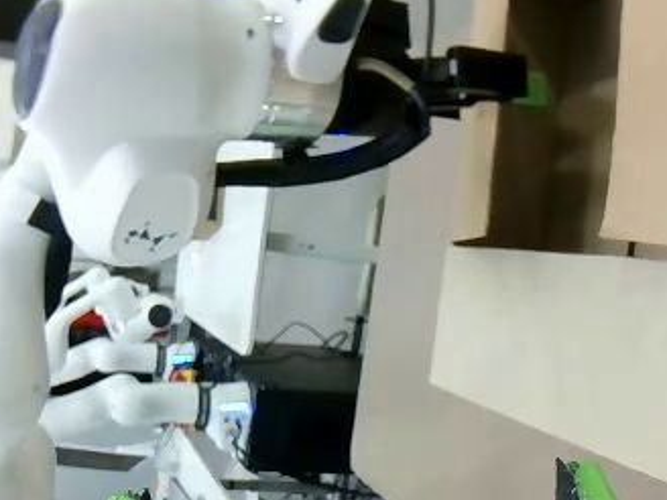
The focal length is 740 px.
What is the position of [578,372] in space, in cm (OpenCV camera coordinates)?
(16.1, 7.8, 46.1)

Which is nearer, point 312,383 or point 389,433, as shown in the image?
point 389,433

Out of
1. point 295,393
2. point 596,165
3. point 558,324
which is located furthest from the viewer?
point 295,393

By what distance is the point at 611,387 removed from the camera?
43.1cm

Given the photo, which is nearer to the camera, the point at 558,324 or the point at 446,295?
the point at 558,324

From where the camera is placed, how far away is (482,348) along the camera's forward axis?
0.57 m

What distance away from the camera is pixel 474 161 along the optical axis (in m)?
0.63

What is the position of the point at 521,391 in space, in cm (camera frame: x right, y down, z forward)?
(13.6, 10.0, 51.3)

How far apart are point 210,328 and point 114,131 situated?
169.9cm

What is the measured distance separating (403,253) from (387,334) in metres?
0.11

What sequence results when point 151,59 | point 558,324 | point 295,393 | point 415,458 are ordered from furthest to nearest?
point 295,393 → point 415,458 → point 558,324 → point 151,59

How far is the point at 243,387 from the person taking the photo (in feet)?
6.56

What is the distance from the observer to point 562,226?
0.66m

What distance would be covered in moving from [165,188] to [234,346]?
1.45 m

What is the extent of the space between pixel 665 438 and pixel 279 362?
1885 mm

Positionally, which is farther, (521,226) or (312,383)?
(312,383)

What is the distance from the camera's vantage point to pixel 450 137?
2.844ft

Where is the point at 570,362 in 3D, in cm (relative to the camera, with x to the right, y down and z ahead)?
(15.8, 7.3, 47.0)

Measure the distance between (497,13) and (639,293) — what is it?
284 millimetres

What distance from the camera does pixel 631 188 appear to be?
399mm

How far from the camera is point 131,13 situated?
37.1cm

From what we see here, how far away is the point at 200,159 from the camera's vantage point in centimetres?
41.8

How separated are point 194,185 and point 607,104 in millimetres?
382
